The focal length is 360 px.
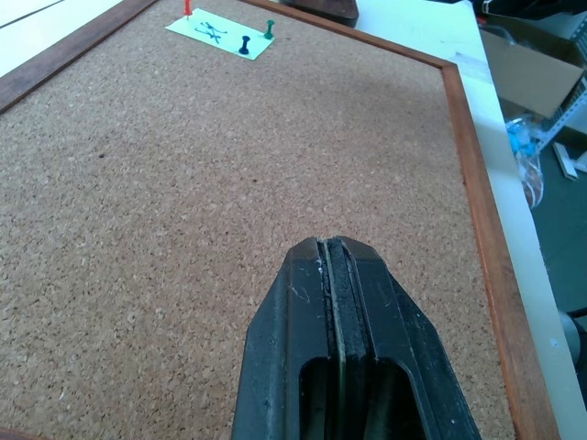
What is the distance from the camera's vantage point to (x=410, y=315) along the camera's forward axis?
6.7cm

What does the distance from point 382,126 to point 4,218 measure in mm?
228

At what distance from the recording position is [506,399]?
0.153 meters

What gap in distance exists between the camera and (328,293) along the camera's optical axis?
0.229ft

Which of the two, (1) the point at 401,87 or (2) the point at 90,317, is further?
(1) the point at 401,87

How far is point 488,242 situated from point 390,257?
2.71 inches

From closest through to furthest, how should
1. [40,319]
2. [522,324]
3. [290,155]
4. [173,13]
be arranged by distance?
[40,319] → [522,324] → [290,155] → [173,13]

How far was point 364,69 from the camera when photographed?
316 millimetres

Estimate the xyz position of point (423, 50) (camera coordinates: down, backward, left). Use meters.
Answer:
(-0.183, -0.379, -0.137)

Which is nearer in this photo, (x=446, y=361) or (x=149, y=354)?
(x=446, y=361)

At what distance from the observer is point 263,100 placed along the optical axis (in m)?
0.245

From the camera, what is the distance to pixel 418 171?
0.782 feet

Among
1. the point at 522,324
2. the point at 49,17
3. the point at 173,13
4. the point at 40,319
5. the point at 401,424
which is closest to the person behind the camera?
the point at 401,424

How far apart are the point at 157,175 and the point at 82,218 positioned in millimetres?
41

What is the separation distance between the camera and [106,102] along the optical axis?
210 millimetres

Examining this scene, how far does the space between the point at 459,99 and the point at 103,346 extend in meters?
0.326

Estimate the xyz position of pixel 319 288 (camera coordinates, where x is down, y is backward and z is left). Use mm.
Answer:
(13, -71, -5)

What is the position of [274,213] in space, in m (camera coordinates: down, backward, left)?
(-0.005, -0.186, 0.010)

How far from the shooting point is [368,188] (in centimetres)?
21.4

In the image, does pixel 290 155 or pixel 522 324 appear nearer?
pixel 522 324

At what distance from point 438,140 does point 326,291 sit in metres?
0.238

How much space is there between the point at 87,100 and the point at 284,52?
16.0cm

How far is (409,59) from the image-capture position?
0.358 meters
